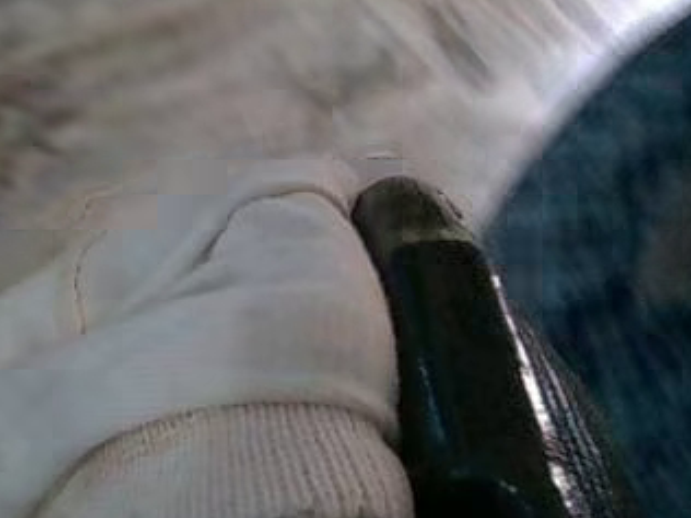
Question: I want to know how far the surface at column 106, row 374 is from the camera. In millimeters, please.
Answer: about 66 mm

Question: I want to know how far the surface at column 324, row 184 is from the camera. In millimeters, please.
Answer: about 93 mm

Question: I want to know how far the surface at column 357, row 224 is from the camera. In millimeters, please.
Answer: about 86 mm

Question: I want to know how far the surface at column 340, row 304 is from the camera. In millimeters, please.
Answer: about 68 mm

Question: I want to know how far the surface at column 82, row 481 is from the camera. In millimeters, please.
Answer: about 60 mm

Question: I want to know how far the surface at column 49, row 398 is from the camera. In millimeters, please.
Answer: about 67 mm

